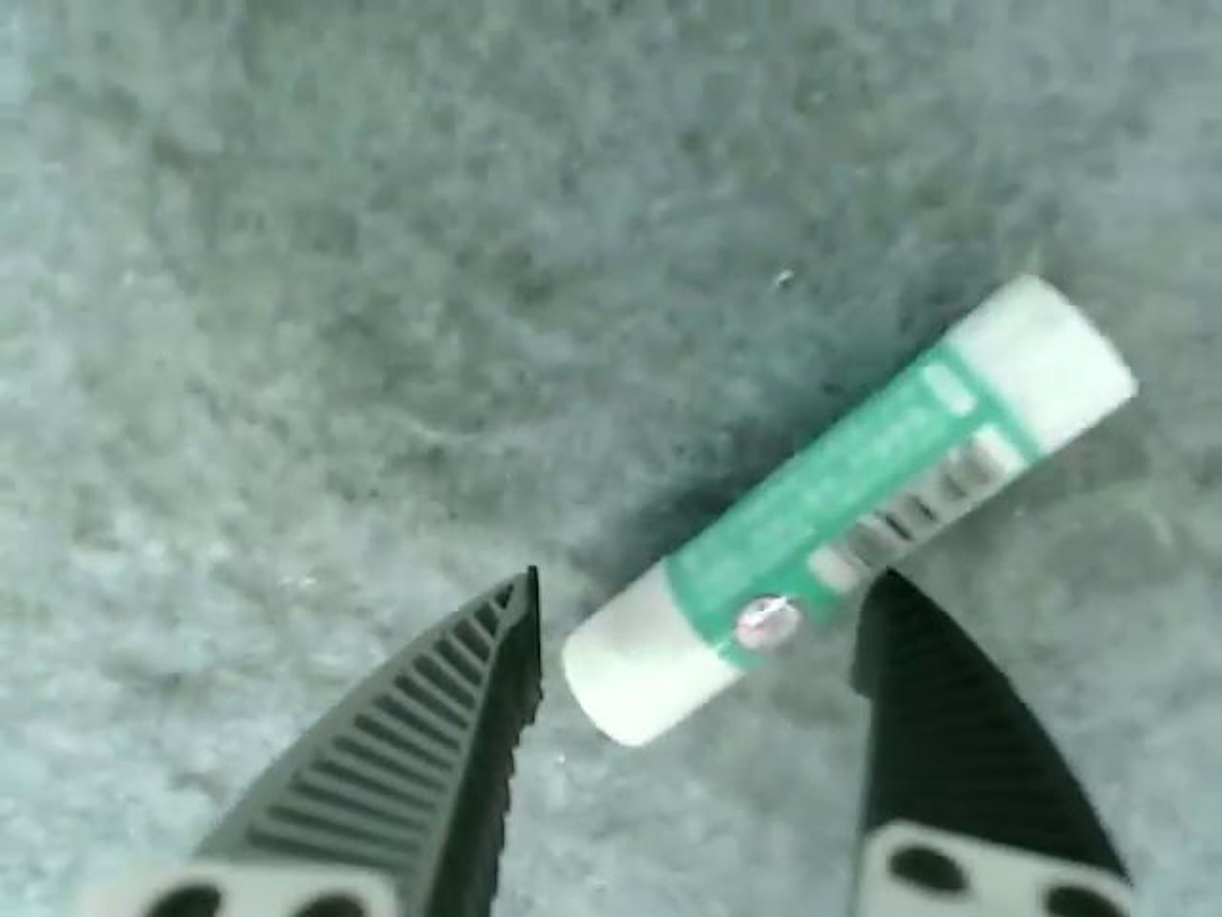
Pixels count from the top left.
| the glue stick at <1024, 373> estimated length | 87 mm |
| depth to the glue stick at <1024, 373> | 108 mm |
| the glue stick at <1024, 373> grasp width | 20 mm |
